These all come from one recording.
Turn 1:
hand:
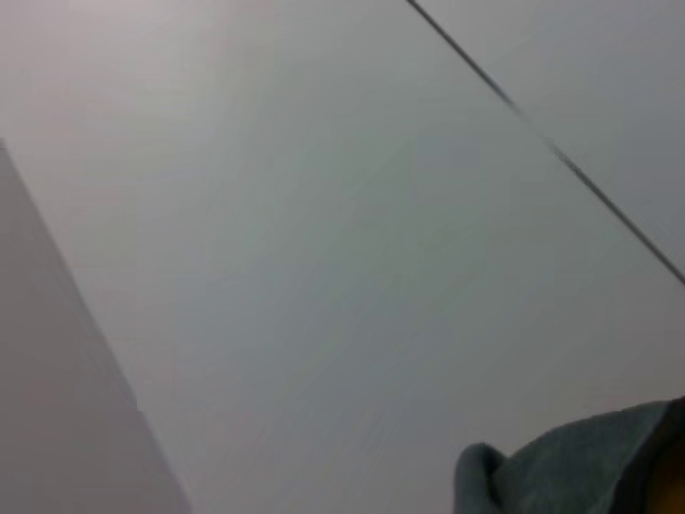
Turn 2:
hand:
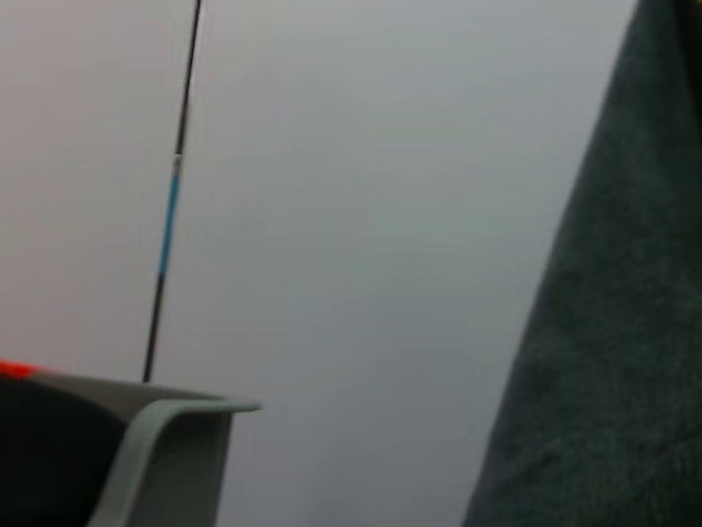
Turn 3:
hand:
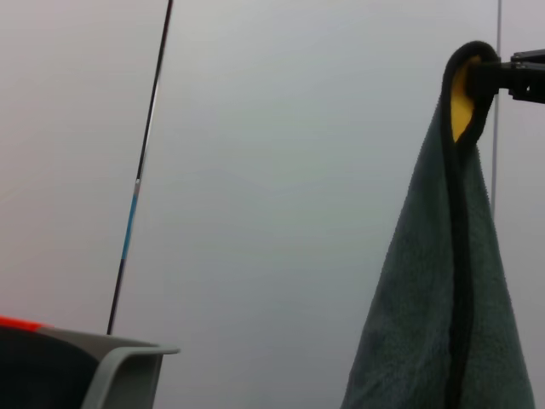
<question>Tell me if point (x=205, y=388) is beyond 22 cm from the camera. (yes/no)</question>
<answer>yes</answer>
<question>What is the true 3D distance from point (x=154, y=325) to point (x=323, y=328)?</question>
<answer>16.4 cm</answer>
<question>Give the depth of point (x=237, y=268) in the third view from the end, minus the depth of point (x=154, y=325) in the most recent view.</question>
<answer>10.0 cm</answer>
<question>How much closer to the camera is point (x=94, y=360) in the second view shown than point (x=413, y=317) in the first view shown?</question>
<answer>9.8 cm</answer>
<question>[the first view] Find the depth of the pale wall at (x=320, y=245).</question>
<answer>55.0 cm</answer>
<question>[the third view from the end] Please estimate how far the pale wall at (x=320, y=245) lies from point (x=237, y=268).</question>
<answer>7.4 cm</answer>
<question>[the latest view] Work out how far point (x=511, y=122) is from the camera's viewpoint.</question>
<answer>64.9 cm</answer>
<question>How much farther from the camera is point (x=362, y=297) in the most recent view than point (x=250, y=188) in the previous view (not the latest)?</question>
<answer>7.4 cm</answer>
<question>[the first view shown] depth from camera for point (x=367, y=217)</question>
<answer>54.9 cm</answer>
